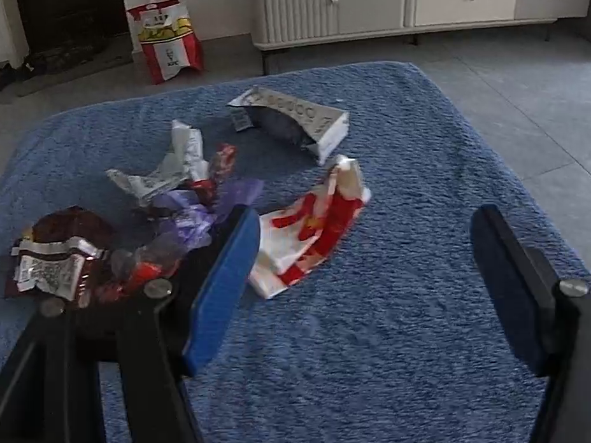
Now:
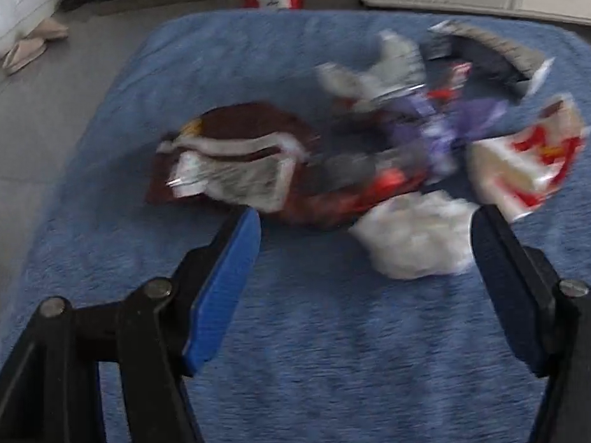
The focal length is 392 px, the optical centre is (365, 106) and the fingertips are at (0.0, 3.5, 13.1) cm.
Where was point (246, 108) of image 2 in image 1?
[66, 212]
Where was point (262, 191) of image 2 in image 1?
[66, 285]
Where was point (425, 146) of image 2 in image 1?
[178, 237]
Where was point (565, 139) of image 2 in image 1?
[332, 207]
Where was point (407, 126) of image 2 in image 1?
[169, 219]
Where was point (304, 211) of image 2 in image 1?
[94, 298]
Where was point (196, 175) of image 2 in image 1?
[30, 274]
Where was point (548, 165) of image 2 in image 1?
[303, 240]
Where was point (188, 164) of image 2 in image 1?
[25, 266]
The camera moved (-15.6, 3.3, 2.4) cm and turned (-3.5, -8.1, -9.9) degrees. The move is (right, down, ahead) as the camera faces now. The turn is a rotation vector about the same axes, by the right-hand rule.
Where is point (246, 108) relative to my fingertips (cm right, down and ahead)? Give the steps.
In image 1: (66, 212)
Lens distortion: too large to triangulate
Depth ≈ 28.0 cm
Right of the camera ≈ -8.8 cm
Down from the camera ≈ 0.2 cm
From the fingertips = (right, down, depth) − fingertips = (-8.8, 0.2, 28.0) − (0.0, 3.5, 13.1) = (-8.8, -3.3, 14.9) cm
Would closing now pinch that exact spot? no
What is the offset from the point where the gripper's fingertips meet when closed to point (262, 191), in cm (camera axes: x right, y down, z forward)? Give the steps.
In image 1: (66, 285)
Lens distortion: too large to triangulate
Depth ≈ 22.8 cm
Right of the camera ≈ -6.3 cm
Down from the camera ≈ 5.2 cm
From the fingertips = (right, down, depth) − fingertips = (-6.3, 5.2, 22.8) − (0.0, 3.5, 13.1) = (-6.3, 1.7, 9.7) cm
Would closing now pinch that exact spot? no
